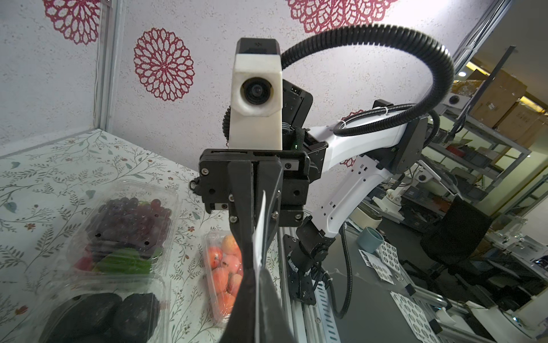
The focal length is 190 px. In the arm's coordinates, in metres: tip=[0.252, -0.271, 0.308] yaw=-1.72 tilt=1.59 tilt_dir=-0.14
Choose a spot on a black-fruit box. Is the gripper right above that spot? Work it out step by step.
Black-fruit box: at (100, 314)
Where the gripper would land: (260, 278)
Offset right in the image ≈ -0.121 m
Offset up in the image ≈ 0.081 m, after correcting for the viewing angle (in raw pixels, the point is below the landing spot)
Image right, in the arm's axes = (cos(yaw), sin(yaw)) = (cos(-1.72), sin(-1.72)) = (-0.149, -0.989)
Image up, in the arm's axes = (-sin(yaw), cos(yaw)) = (0.989, -0.149)
Move = offset right × image right + offset up × image up = -0.121 × (-0.149, -0.989) + 0.081 × (0.989, -0.149) = (0.098, 0.108) m
Target = tip + move = (0.252, -0.271) + (0.098, 0.108) = (0.350, -0.163) m
Length of the move = √(0.098² + 0.108²) = 0.146 m
Lined up (within 0.02 m)? 0.146 ≥ 0.02, so no
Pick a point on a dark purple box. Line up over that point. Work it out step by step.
Dark purple box: at (130, 214)
Where the gripper would land: (260, 278)
Offset right in the image ≈ -0.173 m
Offset up in the image ≈ 0.228 m
Image right, in the arm's axes = (cos(yaw), sin(yaw)) = (cos(-1.72), sin(-1.72)) = (-0.149, -0.989)
Image up, in the arm's axes = (-sin(yaw), cos(yaw)) = (0.989, -0.149)
Move = offset right × image right + offset up × image up = -0.173 × (-0.149, -0.989) + 0.228 × (0.989, -0.149) = (0.251, 0.137) m
Target = tip + move = (0.252, -0.271) + (0.251, 0.137) = (0.503, -0.134) m
Length of the move = √(0.251² + 0.137²) = 0.286 m
Lined up before the move (within 0.02 m)? 0.286 ≥ 0.02, so no
